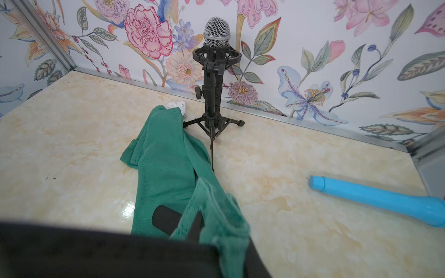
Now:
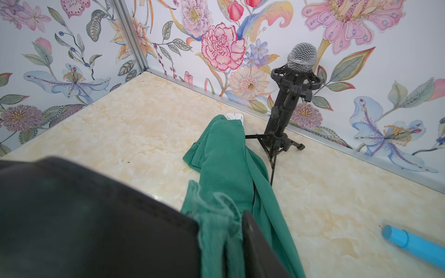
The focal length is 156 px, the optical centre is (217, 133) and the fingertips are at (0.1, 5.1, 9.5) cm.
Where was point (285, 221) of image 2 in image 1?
[227, 196]
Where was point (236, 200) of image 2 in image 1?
[179, 188]
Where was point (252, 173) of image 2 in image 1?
[191, 158]
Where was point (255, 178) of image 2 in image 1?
[193, 163]
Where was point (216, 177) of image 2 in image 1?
[154, 170]
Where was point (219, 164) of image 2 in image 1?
[157, 157]
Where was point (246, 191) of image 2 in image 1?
[187, 177]
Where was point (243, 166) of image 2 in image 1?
[183, 153]
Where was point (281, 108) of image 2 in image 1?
[203, 87]
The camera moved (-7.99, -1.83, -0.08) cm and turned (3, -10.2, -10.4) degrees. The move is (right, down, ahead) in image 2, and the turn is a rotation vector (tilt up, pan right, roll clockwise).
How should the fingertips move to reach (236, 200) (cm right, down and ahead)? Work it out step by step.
Same point in image 1: (179, 188)
Lens distortion: small
Corrected for the turn = (179, 188) rotated by (-3, 10.2, 10.4) degrees = (197, 190)
Parallax in x = 197 − 236 = -39 px
Pixels from centre = 197 − 217 = -20 px
Depth = (focal length × move right − pixels from centre × move ahead) / parallax = (156 × (-7.99) − (-20) × (-0.08)) / (-39) = (-1246.44 − 1.6) / (-39) = -1248.04 / (-39) = 32.0 cm
Right of the camera ≈ 3.9 cm
Down from the camera ≈ 12.8 cm
From the fingertips = (right, down, depth) − fingertips = (3.9, 12.8, 32.0) − (0.1, 5.1, 9.5) = (3.8, 7.7, 22.5) cm
Between the fingers? no
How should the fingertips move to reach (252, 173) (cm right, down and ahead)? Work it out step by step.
Same point in image 1: (191, 158)
Lens distortion: small
Corrected for the turn = (191, 158) rotated by (-3, 10.2, 10.4) degrees = (214, 163)
Parallax in x = 214 − 252 = -38 px
Pixels from centre = 214 − 217 = -3 px
Depth = (focal length × move right − pixels from centre × move ahead) / parallax = (156 × (-7.99) − (-3) × (-0.08)) / (-38) = (-1246.44 − 0.24) / (-38) = -1246.68 / (-38) = 32.8 cm
Right of the camera ≈ 7.4 cm
Down from the camera ≈ 7.8 cm
From the fingertips = (right, down, depth) − fingertips = (7.4, 7.8, 32.8) − (0.1, 5.1, 9.5) = (7.3, 2.7, 23.3) cm
Between the fingers? no
